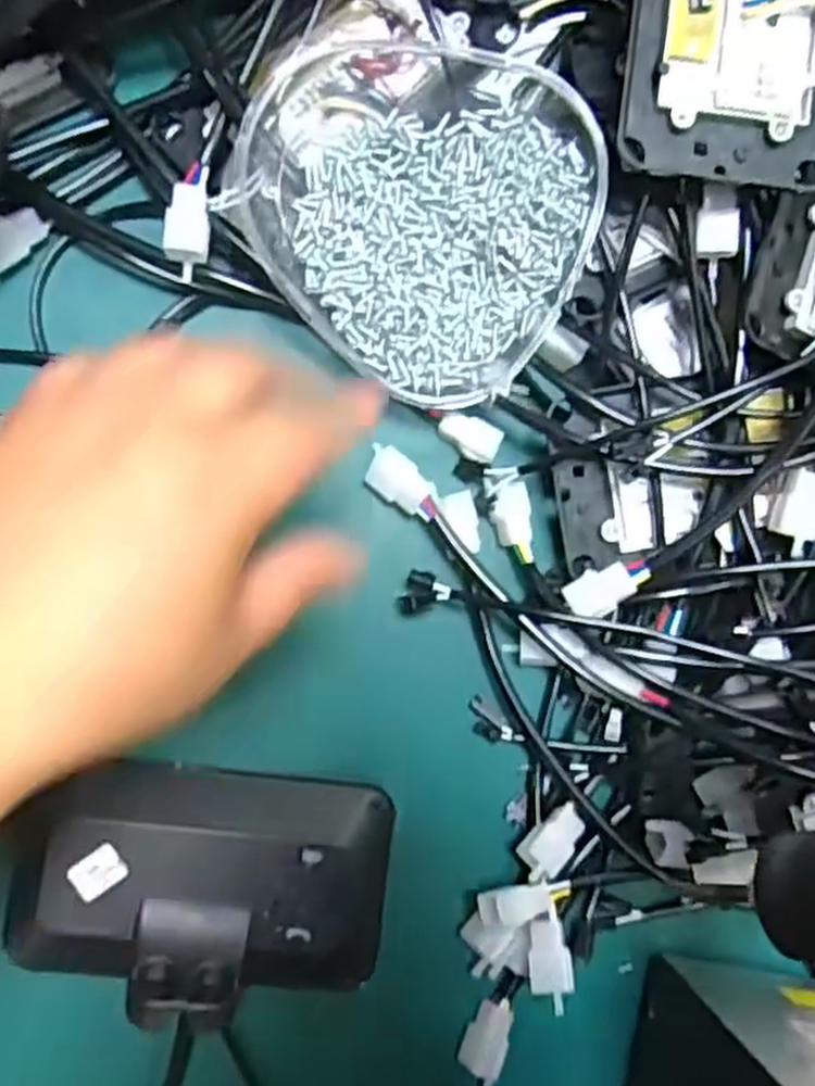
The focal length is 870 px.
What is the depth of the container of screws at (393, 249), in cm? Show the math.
Edge pixels: (223, 181), (607, 181)
Physical size ≈ 16.5 cm
Apparent size = 607 − 223 = 384 px
Depth = focal length × physical size / apparent size = 870 × 16.5 / 384 = 37.4 cm
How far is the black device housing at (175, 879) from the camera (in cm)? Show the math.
Edge pixels: (9, 893), (385, 893)
Physical size ≈ 15.9 cm
Apparent size = 385 − 9 = 376 px
Depth = focal length × physical size / apparent size = 870 × 15.9 / 376 = 36.8 cm
